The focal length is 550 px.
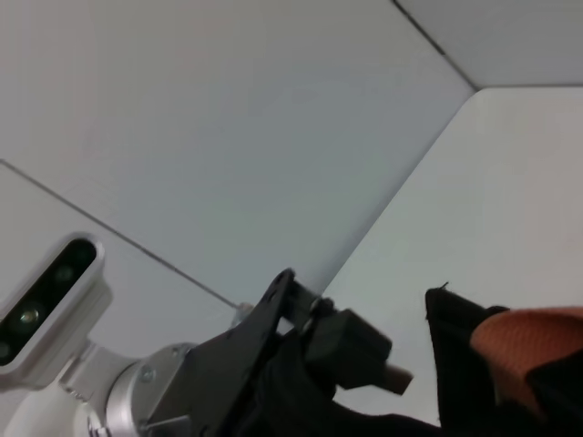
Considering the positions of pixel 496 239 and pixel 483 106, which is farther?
pixel 483 106

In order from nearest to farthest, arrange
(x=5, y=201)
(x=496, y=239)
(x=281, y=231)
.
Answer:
(x=496, y=239) < (x=5, y=201) < (x=281, y=231)

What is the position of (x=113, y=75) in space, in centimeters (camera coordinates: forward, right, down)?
(63.2, -21.0, -16.4)

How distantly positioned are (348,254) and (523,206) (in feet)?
0.951

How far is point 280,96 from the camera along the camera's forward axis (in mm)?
696

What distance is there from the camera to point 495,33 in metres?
0.616

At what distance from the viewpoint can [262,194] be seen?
720 mm

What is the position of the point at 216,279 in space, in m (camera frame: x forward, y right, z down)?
(0.730, -0.108, 0.080)

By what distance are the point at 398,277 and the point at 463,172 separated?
14.6cm

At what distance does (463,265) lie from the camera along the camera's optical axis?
0.548 meters

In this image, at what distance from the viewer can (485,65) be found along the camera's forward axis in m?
0.684

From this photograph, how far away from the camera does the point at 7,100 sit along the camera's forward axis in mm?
605

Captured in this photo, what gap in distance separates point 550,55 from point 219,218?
0.423 metres

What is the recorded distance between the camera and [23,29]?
0.594 meters

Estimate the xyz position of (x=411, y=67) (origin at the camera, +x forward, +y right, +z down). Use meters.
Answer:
(0.738, 0.150, -0.202)

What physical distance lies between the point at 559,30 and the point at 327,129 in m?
0.291

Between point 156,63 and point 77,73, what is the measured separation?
8.6 cm

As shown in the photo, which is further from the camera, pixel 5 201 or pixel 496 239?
pixel 5 201

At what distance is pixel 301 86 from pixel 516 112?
25.7 cm

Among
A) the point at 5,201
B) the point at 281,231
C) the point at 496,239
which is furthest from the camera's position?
the point at 281,231

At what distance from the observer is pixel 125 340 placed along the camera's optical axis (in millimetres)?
711

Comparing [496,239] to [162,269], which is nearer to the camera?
[496,239]

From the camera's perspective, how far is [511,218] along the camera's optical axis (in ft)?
1.758
